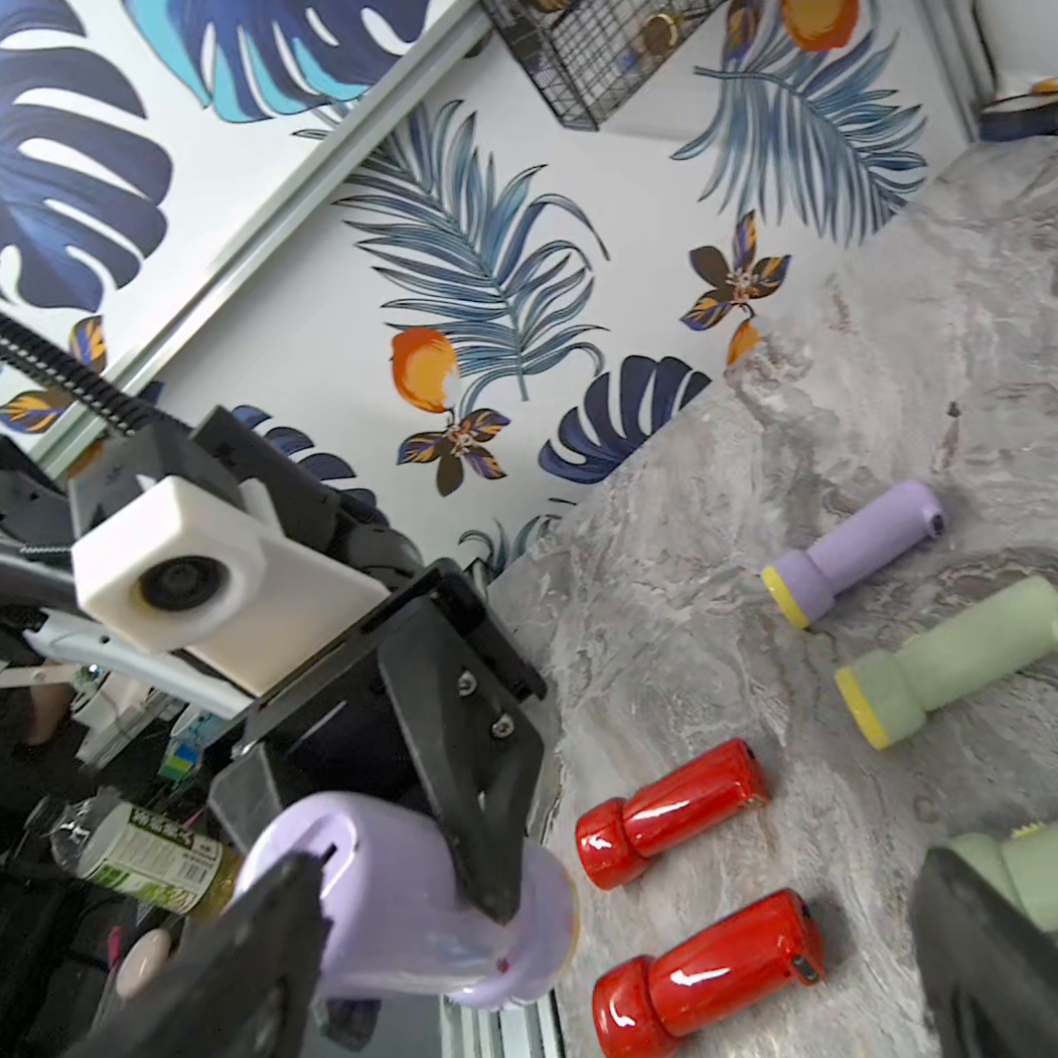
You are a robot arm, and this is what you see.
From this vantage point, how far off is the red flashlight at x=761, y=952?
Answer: I'd say 33 cm.
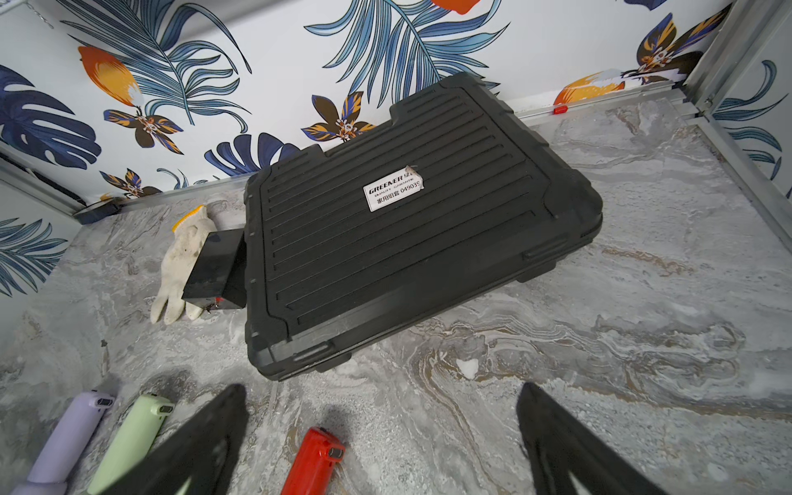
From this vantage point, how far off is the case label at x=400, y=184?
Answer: I'd say 32 cm.
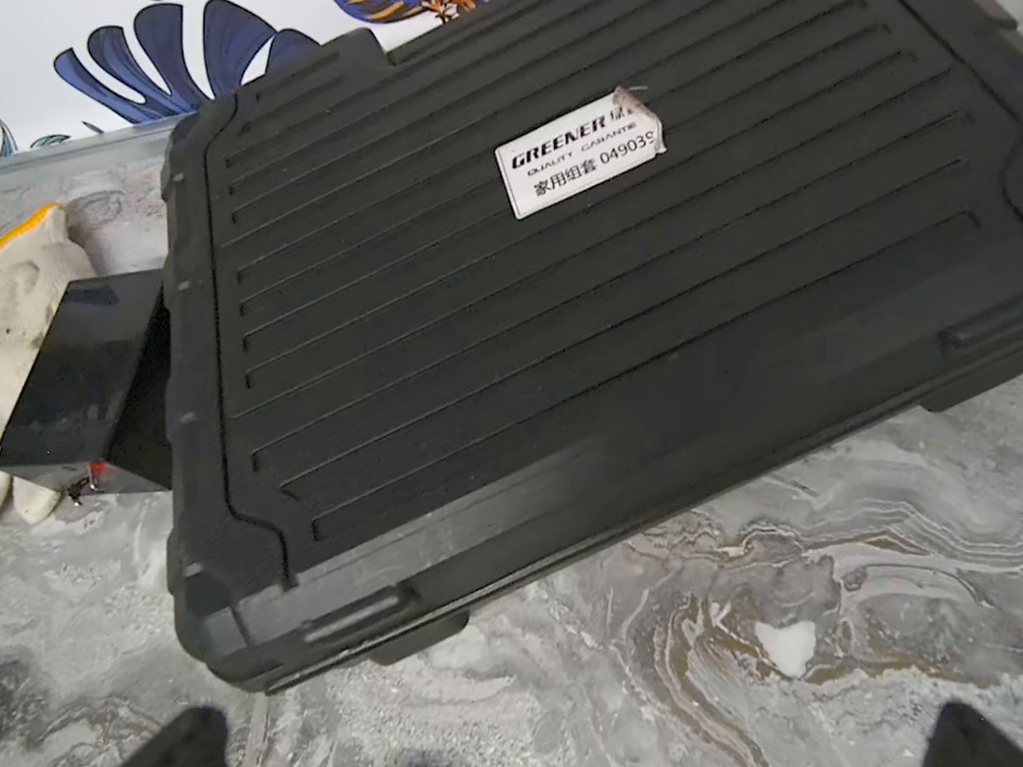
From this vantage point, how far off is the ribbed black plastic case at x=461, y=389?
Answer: I'd say 25 cm.
